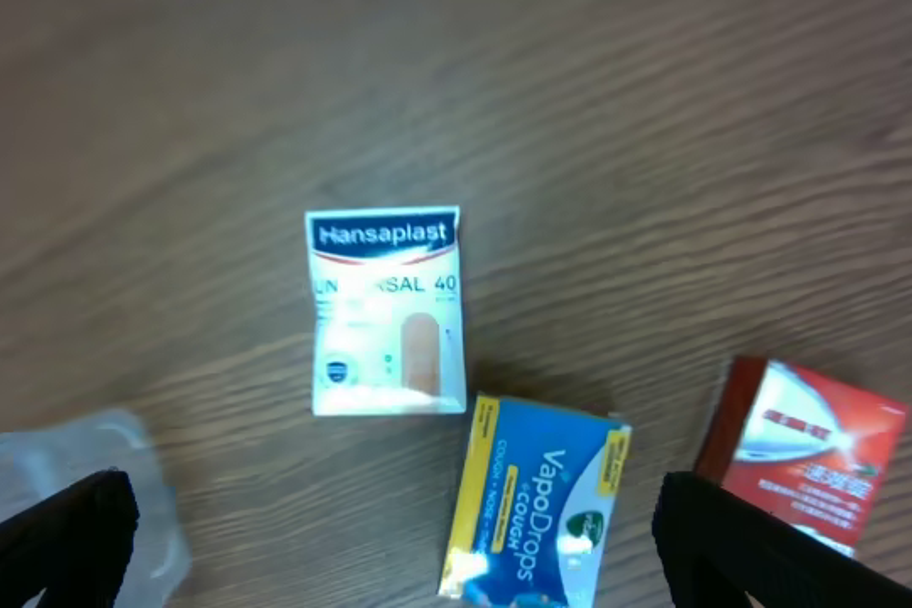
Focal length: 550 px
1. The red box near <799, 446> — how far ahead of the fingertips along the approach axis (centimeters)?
Roughly 14.6 cm.
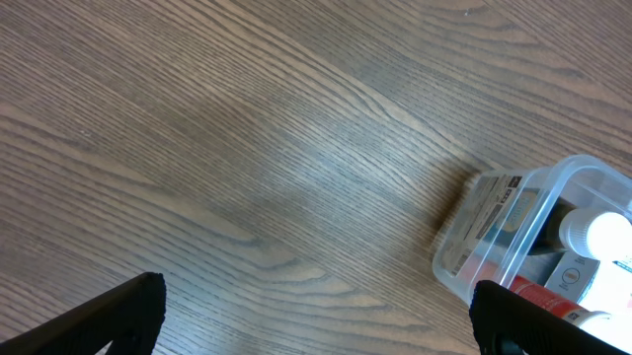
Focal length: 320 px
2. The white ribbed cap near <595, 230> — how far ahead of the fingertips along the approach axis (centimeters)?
Roughly 8.1 cm.
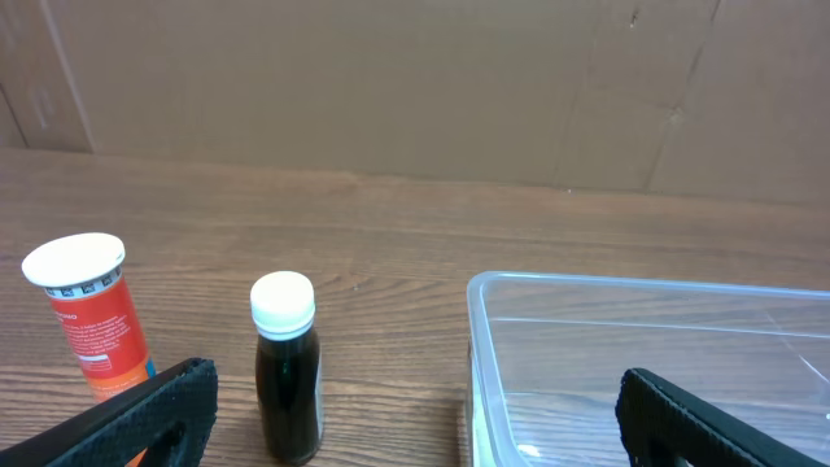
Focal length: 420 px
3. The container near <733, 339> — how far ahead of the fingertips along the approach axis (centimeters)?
Roughly 14.8 cm.
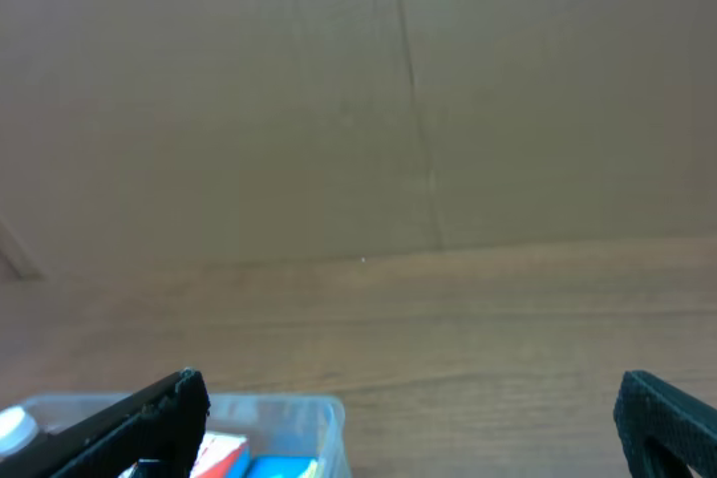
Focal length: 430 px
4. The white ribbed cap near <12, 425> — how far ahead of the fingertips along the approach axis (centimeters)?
Roughly 17.3 cm.
